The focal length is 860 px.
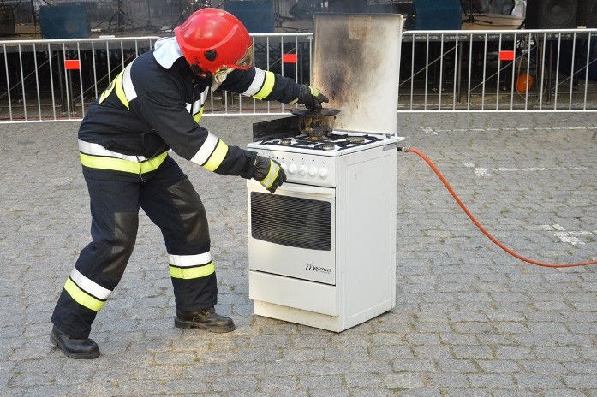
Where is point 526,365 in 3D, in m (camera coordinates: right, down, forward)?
(1.11, 0.82, 4.27)

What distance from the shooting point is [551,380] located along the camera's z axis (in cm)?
410

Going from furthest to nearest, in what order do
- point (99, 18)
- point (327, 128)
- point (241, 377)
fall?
1. point (99, 18)
2. point (327, 128)
3. point (241, 377)

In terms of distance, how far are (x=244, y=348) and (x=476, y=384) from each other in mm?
1215

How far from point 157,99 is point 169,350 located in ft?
4.40

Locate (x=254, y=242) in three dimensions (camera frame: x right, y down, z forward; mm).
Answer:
(-242, 245, 4788)

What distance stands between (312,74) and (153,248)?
1.89 m

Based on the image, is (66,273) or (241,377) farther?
(66,273)

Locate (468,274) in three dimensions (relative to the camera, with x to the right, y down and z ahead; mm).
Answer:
(1107, 492, 5651)

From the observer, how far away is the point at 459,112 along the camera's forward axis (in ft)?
38.3

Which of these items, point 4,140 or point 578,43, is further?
point 578,43

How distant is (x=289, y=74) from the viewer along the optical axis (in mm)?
12923

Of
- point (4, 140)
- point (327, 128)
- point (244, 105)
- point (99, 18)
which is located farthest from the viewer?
point (99, 18)

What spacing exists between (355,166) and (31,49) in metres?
9.98

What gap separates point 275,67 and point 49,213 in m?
6.95

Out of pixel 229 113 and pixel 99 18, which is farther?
pixel 99 18

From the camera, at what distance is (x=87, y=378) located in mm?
4198

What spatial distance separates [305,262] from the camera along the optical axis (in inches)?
182

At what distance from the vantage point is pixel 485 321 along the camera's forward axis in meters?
4.86

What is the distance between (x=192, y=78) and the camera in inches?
170

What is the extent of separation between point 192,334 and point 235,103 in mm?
8536

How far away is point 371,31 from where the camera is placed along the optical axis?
16.2 ft

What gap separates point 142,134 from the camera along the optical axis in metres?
4.32
